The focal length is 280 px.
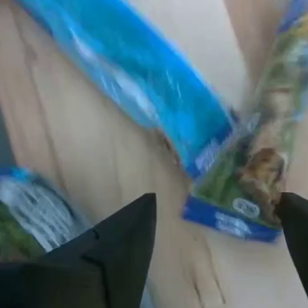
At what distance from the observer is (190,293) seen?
0.127 metres

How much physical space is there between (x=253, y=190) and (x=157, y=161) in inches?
1.91

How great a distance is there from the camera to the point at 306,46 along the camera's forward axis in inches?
4.09

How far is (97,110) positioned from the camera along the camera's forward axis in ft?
0.450

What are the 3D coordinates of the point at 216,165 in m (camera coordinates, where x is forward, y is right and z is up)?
(0.108, 0.025, -0.004)

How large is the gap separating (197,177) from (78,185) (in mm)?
57

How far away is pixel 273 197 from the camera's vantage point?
0.102 meters

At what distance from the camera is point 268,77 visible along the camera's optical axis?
0.354 feet

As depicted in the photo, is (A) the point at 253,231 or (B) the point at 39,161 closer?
(A) the point at 253,231

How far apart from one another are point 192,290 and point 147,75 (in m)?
0.097

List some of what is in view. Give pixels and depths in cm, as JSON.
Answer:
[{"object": "blue-and-green bar", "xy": [256, 167], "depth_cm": 10.2}, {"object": "plain blue bar", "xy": [131, 71], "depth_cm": 11.5}]

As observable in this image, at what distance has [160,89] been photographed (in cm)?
11.3

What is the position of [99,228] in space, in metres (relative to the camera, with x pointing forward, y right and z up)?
(0.077, -0.014, -0.020)

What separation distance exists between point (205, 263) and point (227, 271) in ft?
0.037

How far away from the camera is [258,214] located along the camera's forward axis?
10.3 cm

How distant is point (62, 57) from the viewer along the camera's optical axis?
0.140 metres

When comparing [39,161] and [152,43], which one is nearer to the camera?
[152,43]

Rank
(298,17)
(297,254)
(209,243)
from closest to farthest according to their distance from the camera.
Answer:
(297,254) → (298,17) → (209,243)
